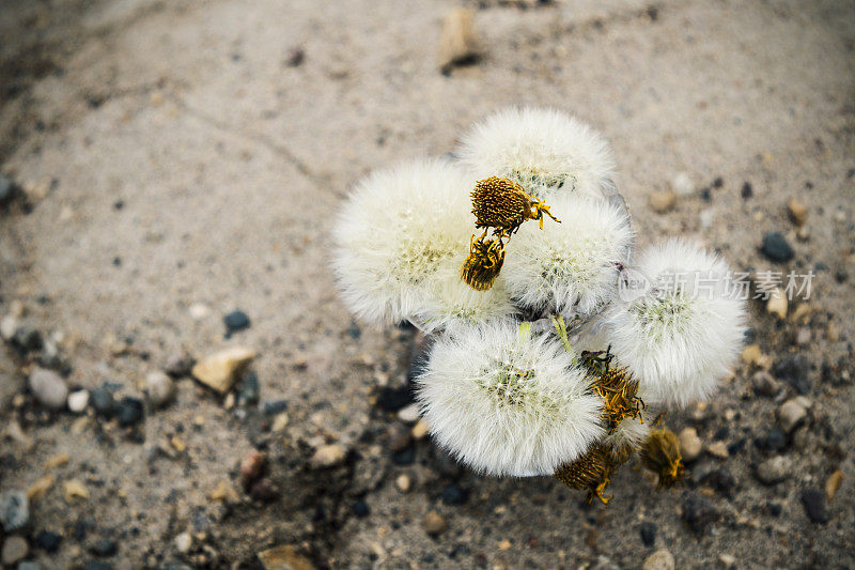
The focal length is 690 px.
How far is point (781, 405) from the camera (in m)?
0.208
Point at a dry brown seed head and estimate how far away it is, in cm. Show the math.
Position in the image: (589, 473)
Edges: (561, 481), (613, 464)
Span in pixels = √((613 - 561)² + (481 - 464)²) = 55 px
Actual span ≈ 1.3 cm
Distance = focal length · actual span / span in pixels = 690 · 1.3 / 55 = 16.3 cm
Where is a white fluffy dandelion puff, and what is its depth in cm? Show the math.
Position in the image: (509, 400)
Edges: (425, 370), (601, 436)
Span in pixels = √((601 - 425)² + (436 - 370)²) = 188 px
Actual span ≈ 4.1 cm
Distance = focal length · actual span / span in pixels = 690 · 4.1 / 188 = 15.0 cm
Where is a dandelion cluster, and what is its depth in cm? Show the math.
Position in the image: (539, 302)
Edges: (385, 170), (680, 456)
Span in pixels = √((680 - 385)² + (456 - 170)²) = 411 px
Actual span ≈ 9.4 cm
Distance = focal length · actual span / span in pixels = 690 · 9.4 / 411 = 15.8 cm
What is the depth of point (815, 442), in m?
0.206
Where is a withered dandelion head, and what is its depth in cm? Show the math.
Position in the image: (504, 204)
Edges: (471, 196), (558, 220)
Span in pixels = √((558 - 471)² + (220 - 196)²) = 90 px
Actual span ≈ 1.9 cm
Distance = focal length · actual span / span in pixels = 690 · 1.9 / 90 = 14.6 cm
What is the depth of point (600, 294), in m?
0.154
